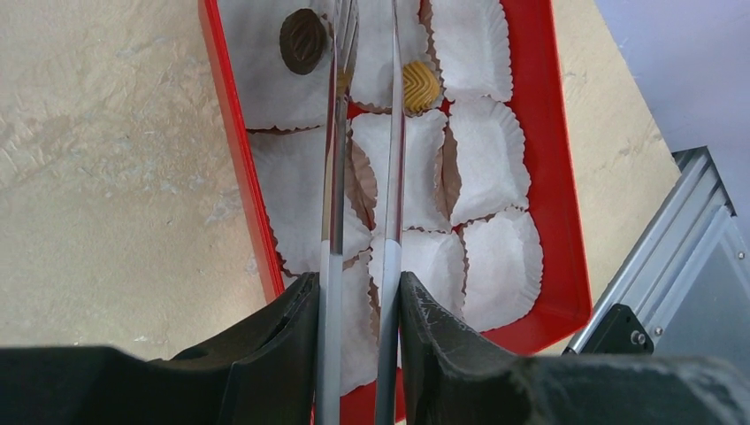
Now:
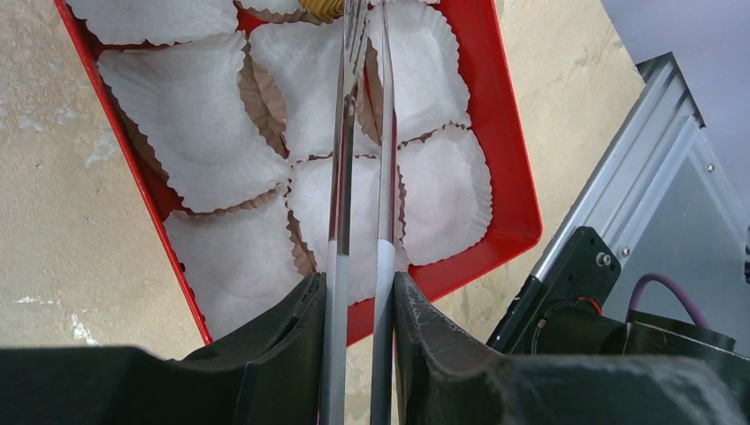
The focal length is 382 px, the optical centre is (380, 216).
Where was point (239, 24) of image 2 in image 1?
[347, 114]
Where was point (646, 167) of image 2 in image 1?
[679, 251]
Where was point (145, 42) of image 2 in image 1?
[273, 127]
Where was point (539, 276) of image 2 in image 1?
[576, 349]
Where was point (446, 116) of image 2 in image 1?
[505, 196]
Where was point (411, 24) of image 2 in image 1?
[482, 115]
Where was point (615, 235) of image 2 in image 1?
[648, 314]
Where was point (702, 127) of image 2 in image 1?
[733, 215]
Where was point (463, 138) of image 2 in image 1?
[520, 218]
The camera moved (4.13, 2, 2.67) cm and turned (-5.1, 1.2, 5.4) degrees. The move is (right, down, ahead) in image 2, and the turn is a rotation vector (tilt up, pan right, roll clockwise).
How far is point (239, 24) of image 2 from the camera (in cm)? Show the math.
Same point in image 1: (347, 114)
Lens distortion: small
With the camera's turn undone = (347, 114) rotated by (5.1, -1.2, -5.4) degrees = (327, 80)
Parallax in x = 327 − 239 = 88 px
Pixels from centre = 327 − 380 = -53 px
Depth = (focal length × move right − pixels from centre × move ahead) / parallax = (382 × 4.13 − (-53) × 2.67) / 88 = (1577.66 − (-141.51)) / 88 = 1719.17 / 88 = 19.5 cm
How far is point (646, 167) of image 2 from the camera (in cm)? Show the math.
Same point in image 1: (679, 251)
Lens distortion: small
With the camera's turn undone = (679, 251) rotated by (5.1, -1.2, -5.4) degrees = (666, 189)
Parallax in y = 189 − 167 = 22 px
Pixels from centre = 189 − 216 = -27 px
Depth = (focal length × move down − pixels from centre × move ahead) / parallax = (382 × 2 − (-27) × 2.67) / 22 = (764 − (-72.09)) / 22 = 836.09 / 22 = 38.0 cm
